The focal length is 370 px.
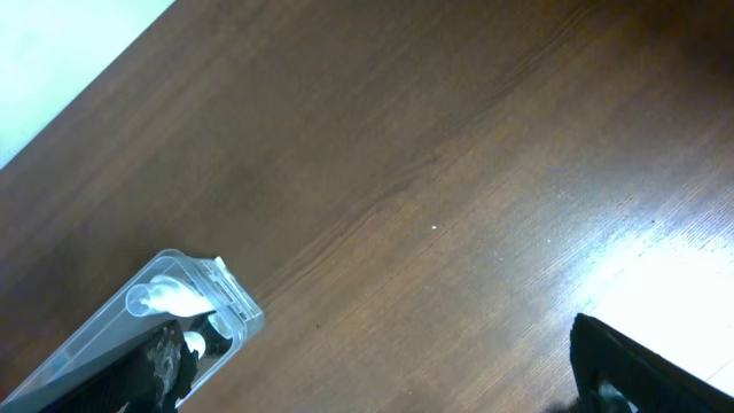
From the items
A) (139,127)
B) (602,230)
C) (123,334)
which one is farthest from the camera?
(139,127)

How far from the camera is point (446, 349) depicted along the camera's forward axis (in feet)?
1.444

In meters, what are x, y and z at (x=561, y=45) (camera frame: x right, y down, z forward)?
(0.244, -0.197, 0.455)

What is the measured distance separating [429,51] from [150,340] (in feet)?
1.560

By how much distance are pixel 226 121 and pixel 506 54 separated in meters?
0.374

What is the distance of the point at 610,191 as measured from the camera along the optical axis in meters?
0.432

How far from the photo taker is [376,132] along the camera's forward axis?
1.556ft

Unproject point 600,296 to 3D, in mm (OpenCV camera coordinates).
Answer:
(272, 105, 424)

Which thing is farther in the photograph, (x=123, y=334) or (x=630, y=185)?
(x=123, y=334)

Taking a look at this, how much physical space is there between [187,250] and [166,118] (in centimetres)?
18.6

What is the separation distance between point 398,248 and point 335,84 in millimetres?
228

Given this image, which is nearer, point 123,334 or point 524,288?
point 524,288

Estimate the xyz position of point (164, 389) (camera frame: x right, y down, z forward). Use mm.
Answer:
(-46, 42, 85)

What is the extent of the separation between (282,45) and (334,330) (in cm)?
38.2

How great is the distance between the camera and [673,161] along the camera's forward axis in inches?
16.80

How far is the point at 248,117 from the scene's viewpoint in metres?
0.499

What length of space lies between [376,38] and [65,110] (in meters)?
0.461

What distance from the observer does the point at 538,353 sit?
0.427 metres

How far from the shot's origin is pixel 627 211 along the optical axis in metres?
0.428

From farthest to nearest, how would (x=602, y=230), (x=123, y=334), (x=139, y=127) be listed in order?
(x=139, y=127)
(x=123, y=334)
(x=602, y=230)

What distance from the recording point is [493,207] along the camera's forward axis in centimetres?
44.8

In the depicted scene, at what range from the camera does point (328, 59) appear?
492 millimetres

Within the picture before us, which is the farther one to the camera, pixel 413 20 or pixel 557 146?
pixel 413 20
